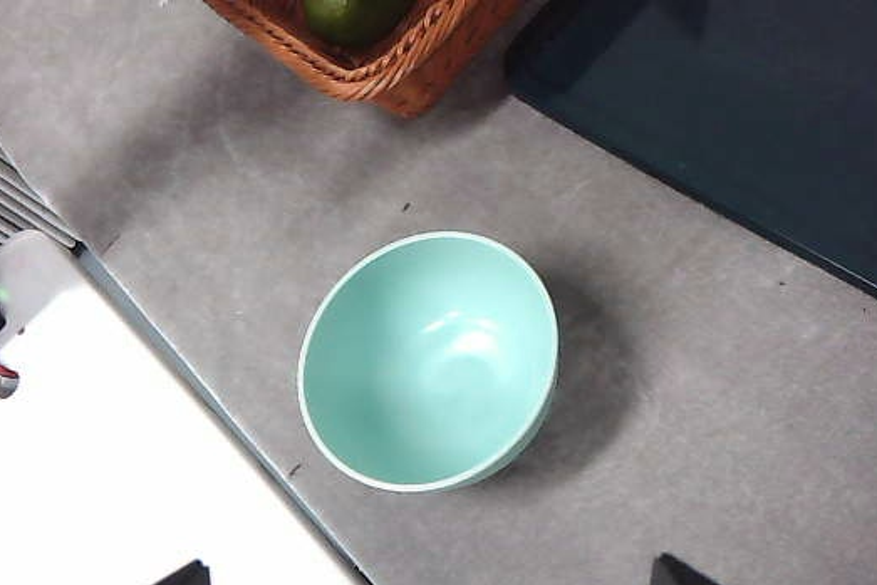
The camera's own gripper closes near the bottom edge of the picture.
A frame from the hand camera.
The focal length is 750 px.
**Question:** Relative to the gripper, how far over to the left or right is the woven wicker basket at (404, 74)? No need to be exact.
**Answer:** 13 millimeters to the left

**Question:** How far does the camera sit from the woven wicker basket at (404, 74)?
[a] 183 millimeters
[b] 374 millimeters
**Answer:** [b]

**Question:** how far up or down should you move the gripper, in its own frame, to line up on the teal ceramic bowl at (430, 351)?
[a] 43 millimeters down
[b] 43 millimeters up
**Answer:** [a]

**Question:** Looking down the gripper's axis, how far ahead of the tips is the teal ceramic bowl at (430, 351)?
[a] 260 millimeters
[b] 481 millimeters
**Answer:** [a]

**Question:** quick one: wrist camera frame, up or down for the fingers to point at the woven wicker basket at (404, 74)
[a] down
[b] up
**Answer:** [b]

